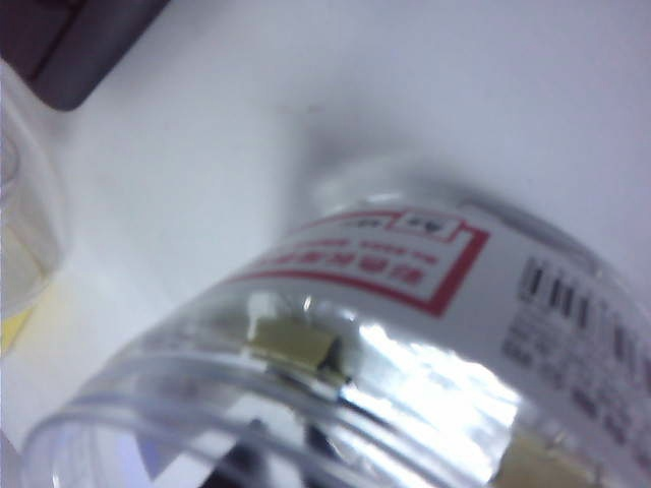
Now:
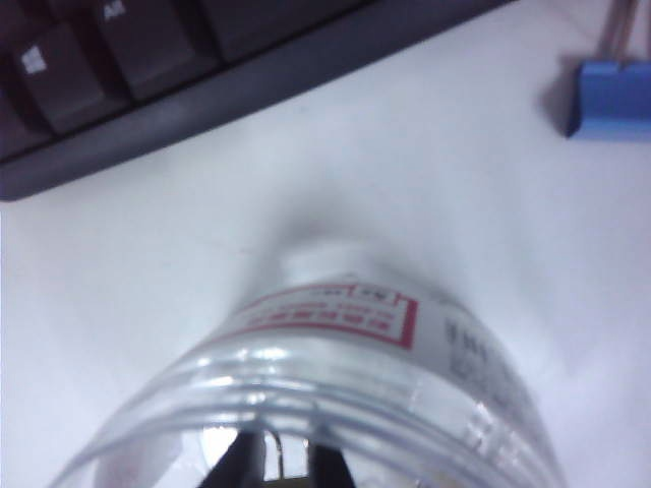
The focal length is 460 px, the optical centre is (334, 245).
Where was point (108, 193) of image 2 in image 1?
[157, 86]
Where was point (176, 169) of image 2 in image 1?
[212, 28]
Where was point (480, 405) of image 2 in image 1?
moved
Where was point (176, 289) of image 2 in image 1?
[250, 187]
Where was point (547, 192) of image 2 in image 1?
out of view
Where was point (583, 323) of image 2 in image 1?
out of view
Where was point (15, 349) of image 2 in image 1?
[134, 277]
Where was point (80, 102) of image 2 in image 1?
out of view
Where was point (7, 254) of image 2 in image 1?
[99, 181]
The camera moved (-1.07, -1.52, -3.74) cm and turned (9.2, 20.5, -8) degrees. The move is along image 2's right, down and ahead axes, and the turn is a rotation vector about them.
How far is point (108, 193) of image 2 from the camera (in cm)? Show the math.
Same point in image 1: (157, 86)
Lens distortion: small
Corrected for the turn = (157, 86) rotated by (-9.2, -20.5, 8) degrees = (-30, 100)
Disparity in x = -30 - 108 = -138 px
Pixels from centre = -30 - 334 = -364 px
Depth = (focal length * move right - pixels from centre * move ahead) / disparity = (460 * (-1.07) - (-364) * (-3.74)) / (-138) = (-492.2 - 1361.36) / (-138) = -1853.56 / (-138) = 13.4 cm
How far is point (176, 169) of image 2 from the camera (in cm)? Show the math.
Same point in image 1: (212, 28)
Lens distortion: small
Corrected for the turn = (212, 28) rotated by (-9.2, -20.5, 8) degrees = (57, 58)
Disparity in x = 57 - 176 = -119 px
Pixels from centre = 57 - 334 = -277 px
Depth = (focal length * move right - pixels from centre * move ahead) / disparity = (460 * (-1.07) - (-277) * (-3.74)) / (-119) = (-492.2 - 1035.98) / (-119) = -1528.18 / (-119) = 12.8 cm
